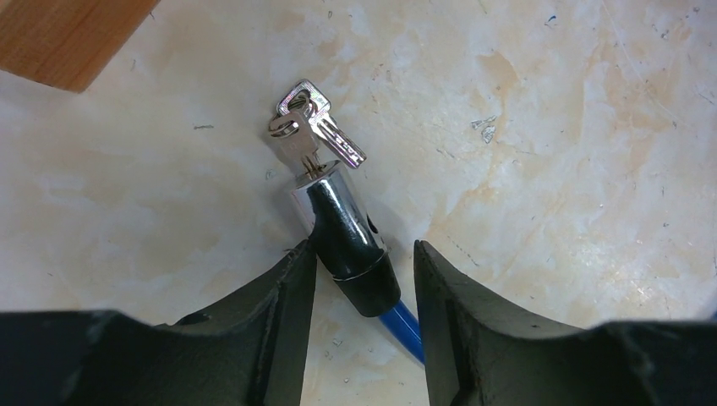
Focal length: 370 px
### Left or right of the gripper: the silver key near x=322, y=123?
left

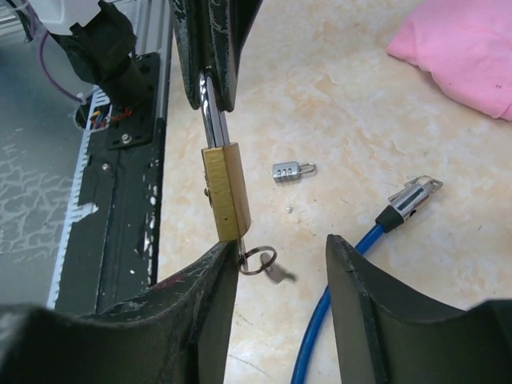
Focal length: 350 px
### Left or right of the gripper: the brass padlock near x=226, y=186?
left

